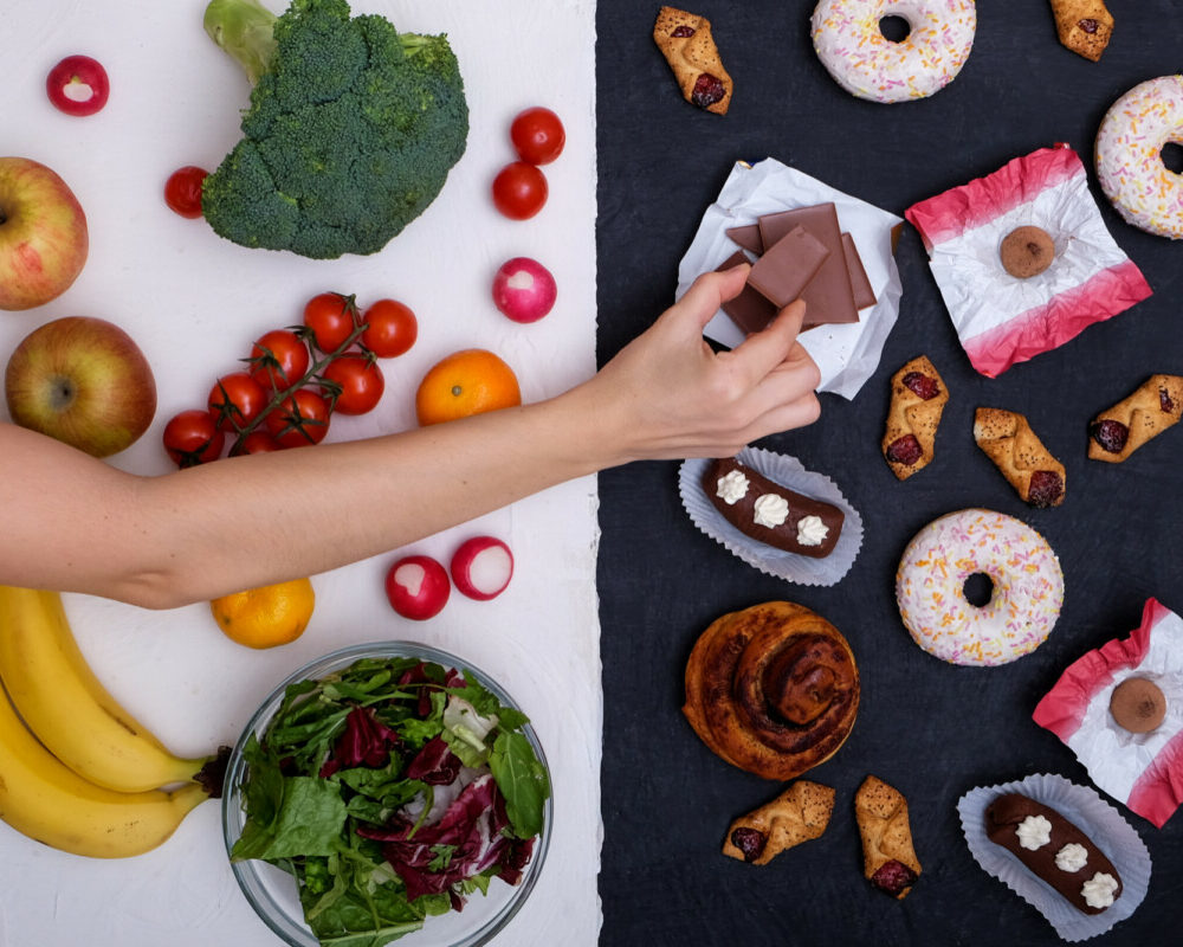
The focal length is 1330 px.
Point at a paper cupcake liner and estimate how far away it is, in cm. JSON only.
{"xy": [761, 549], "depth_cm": 68.4}
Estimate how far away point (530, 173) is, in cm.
67.9
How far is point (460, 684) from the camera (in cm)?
62.5
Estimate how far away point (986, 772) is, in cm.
71.0
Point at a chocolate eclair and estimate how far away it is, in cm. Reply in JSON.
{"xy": [773, 510], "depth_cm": 66.3}
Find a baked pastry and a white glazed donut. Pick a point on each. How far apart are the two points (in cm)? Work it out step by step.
Baked pastry: pixel (771, 689), depth ≈ 65.7 cm
White glazed donut: pixel (1008, 575), depth ≈ 69.0 cm
Gap in the image plane ≈ 13.8 cm
Depth gap = 69.0 - 65.7 = 3.3 cm
Total distance = sqrt(gap in the image plane^2 + depth gap^2) = sqrt(13.8^2 + 3.3^2) = 14.2 cm
